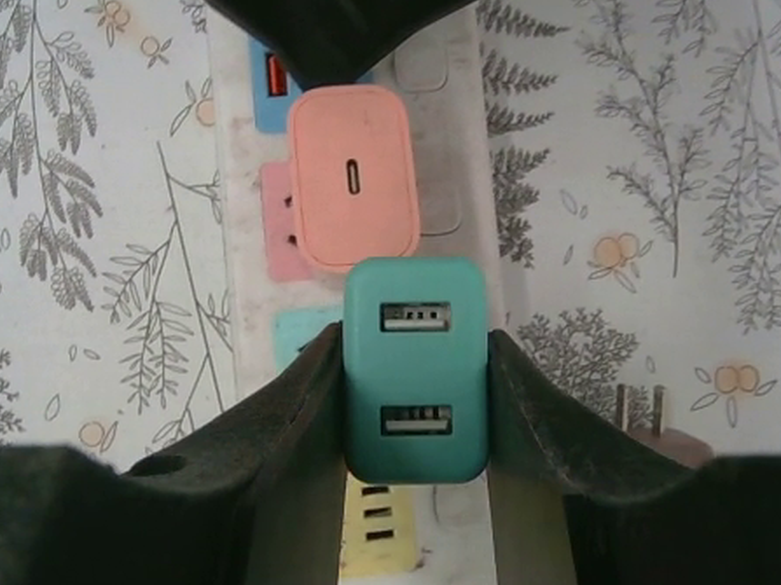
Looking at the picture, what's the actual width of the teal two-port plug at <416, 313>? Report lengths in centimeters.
2.5cm
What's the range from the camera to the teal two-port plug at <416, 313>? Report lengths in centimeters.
12.4cm
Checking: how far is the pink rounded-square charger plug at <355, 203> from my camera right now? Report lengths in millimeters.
152mm
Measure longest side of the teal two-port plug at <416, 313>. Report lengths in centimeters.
3.9cm
